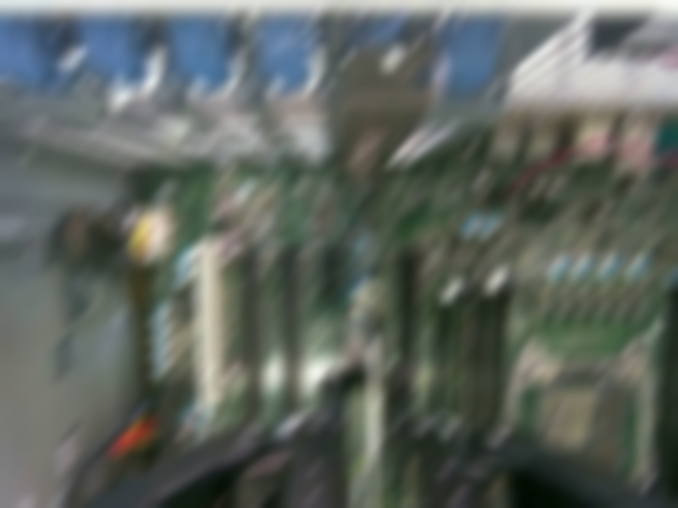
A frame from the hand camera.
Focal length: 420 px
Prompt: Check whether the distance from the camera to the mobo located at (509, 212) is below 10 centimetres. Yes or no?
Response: No.

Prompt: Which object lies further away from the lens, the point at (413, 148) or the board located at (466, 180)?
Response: The board located at (466, 180).

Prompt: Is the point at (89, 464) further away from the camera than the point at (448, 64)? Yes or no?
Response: Yes.

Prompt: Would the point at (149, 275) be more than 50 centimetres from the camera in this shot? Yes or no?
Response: No.

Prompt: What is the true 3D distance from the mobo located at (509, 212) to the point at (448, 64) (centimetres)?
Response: 13.7 centimetres.

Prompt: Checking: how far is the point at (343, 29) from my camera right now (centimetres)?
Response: 9.7 centimetres.

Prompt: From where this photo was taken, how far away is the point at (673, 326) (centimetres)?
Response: 22.0 centimetres.

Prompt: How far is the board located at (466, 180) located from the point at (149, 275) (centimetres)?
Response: 17.1 centimetres.

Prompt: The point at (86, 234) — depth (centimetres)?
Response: 15.8 centimetres.

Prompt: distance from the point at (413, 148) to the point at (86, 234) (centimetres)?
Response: 13.0 centimetres.

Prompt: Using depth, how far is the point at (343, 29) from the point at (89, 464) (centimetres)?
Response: 18.9 centimetres.

